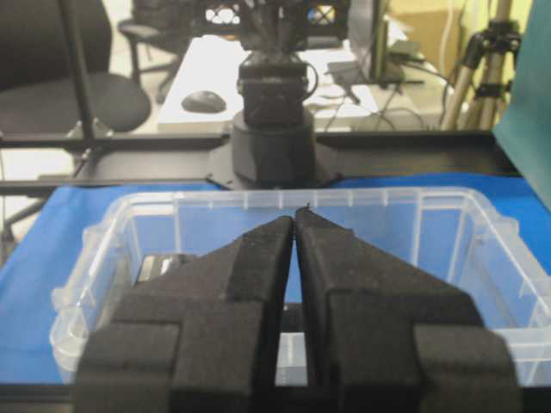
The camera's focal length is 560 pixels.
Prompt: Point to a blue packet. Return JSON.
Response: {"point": null}

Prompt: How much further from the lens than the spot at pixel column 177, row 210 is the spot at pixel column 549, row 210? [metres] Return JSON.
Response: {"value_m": 0.208}

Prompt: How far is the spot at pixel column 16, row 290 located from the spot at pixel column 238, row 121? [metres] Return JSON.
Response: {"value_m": 0.342}

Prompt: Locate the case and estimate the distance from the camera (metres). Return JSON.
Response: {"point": [448, 224], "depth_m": 0.496}

